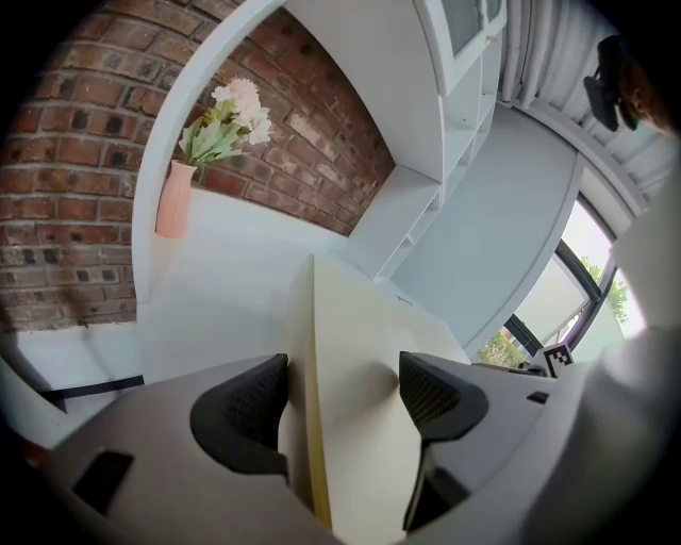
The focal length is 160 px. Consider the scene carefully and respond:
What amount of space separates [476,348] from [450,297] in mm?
444

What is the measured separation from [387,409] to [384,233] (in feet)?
2.19

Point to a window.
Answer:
[580,287]

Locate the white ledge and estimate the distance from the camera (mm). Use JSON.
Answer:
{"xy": [213, 283], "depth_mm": 233}

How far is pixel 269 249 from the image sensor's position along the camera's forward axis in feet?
1.35

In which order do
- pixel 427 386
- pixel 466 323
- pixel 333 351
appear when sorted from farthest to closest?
pixel 466 323
pixel 333 351
pixel 427 386

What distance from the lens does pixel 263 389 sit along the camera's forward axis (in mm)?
75

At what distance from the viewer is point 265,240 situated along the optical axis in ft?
1.44

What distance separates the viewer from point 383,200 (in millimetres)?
679

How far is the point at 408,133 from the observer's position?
1.287 ft

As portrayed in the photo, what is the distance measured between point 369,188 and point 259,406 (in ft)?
2.94

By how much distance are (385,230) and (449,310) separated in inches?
32.03

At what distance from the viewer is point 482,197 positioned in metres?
0.87

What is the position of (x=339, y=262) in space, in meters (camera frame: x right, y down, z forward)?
(-0.013, -0.047, 0.665)

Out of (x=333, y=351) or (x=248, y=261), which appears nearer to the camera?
(x=333, y=351)

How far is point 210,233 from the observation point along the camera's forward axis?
303 mm

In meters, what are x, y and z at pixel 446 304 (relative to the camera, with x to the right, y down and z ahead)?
(0.744, 0.225, 1.033)

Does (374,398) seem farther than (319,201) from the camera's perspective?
No

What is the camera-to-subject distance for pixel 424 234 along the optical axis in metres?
1.09
